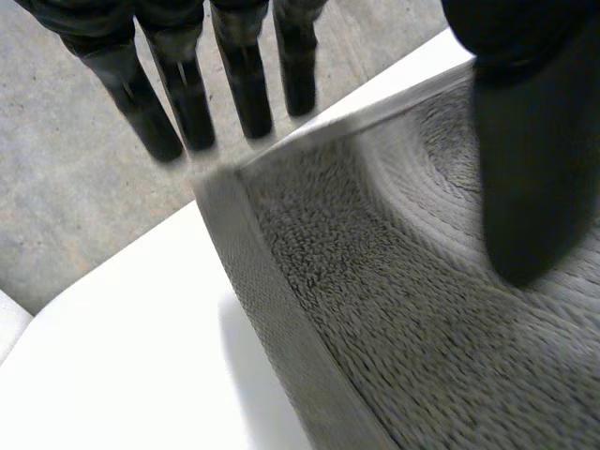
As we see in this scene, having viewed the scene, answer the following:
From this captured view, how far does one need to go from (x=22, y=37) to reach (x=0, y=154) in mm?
133

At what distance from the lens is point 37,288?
0.478 metres

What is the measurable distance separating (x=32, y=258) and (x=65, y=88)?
21.7 centimetres

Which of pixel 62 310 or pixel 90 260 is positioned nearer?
pixel 62 310

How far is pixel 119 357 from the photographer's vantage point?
25.8 cm

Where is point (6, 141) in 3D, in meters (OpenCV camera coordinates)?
(-0.343, -0.101, 0.425)

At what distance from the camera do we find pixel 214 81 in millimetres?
479

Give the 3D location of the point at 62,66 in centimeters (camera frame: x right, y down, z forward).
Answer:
(-27.6, -18.8, 42.2)

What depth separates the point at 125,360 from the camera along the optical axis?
250 millimetres

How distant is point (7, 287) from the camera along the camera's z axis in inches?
18.36

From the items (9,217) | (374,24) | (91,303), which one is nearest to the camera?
(91,303)

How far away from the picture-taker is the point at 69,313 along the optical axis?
397 mm

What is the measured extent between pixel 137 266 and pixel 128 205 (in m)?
0.120

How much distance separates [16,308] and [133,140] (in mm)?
256

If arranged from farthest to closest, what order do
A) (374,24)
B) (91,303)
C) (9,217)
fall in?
(374,24) > (9,217) > (91,303)

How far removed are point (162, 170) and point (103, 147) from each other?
7.4cm

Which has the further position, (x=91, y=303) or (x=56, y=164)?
(x=56, y=164)

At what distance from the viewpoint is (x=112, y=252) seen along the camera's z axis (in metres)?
0.496

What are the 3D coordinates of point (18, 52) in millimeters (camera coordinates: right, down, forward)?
(-314, -196, 406)

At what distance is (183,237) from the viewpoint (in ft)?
1.333

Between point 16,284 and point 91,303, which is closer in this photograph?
point 91,303

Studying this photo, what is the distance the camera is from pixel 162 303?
29.5 centimetres

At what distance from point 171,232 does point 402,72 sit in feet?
1.195
